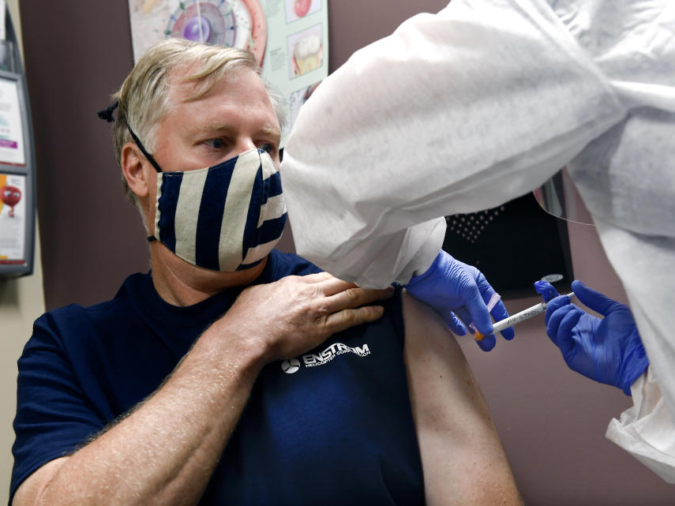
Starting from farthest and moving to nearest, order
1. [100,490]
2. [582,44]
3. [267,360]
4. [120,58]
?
1. [120,58]
2. [267,360]
3. [100,490]
4. [582,44]

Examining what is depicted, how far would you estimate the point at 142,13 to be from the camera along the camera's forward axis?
87.4 inches

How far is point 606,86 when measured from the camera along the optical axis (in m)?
0.68

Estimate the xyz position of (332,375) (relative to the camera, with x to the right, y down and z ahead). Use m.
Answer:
(-0.01, 0.25, 1.27)

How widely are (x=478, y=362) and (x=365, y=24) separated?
1.04 m

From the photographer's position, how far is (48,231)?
239 centimetres

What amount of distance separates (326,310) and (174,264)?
0.43 meters

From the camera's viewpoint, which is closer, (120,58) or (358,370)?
(358,370)

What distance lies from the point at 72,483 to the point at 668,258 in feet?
3.10

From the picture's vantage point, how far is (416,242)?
40.9 inches

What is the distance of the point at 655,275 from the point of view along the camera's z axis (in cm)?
68

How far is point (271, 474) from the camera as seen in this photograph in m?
1.16

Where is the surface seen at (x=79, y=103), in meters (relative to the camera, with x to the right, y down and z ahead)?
(-0.97, -0.56, 2.37)

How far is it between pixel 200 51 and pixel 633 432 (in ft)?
3.90

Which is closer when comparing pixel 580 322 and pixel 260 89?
pixel 580 322

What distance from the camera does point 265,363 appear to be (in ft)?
4.07

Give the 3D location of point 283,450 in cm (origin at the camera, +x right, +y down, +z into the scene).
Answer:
(-10, 37, 118)

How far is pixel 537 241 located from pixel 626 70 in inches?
39.3

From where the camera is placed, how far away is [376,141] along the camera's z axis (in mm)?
783

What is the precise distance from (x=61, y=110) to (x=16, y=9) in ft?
1.54

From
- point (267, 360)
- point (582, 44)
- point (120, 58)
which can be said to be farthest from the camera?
point (120, 58)

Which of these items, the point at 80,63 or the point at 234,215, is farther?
the point at 80,63

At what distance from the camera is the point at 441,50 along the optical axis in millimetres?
735
